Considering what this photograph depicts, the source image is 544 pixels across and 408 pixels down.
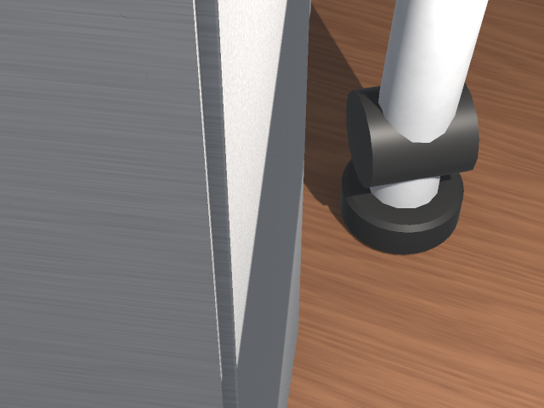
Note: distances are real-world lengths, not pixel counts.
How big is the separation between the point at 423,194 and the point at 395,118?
0.288ft

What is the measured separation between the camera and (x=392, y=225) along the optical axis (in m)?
0.774

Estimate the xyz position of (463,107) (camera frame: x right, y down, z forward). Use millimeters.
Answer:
(137, -69, 729)

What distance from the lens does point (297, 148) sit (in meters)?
0.551

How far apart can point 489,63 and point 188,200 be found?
70.1cm

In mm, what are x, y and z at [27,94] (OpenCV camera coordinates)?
(-64, -29, 270)

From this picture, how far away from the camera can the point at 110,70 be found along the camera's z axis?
0.849ft

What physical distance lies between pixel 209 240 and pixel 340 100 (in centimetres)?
61.9

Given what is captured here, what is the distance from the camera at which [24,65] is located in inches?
10.31

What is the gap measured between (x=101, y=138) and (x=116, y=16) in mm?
44

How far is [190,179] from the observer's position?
28.6cm

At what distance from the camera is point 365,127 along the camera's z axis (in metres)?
0.729

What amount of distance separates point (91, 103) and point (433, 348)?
519 millimetres

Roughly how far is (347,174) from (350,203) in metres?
0.028

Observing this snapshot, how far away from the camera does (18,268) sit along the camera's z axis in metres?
0.332

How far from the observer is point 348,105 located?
2.521 feet

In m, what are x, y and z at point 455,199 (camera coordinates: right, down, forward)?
(0.142, -0.004, 0.790)

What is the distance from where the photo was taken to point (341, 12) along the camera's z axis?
39.03 inches
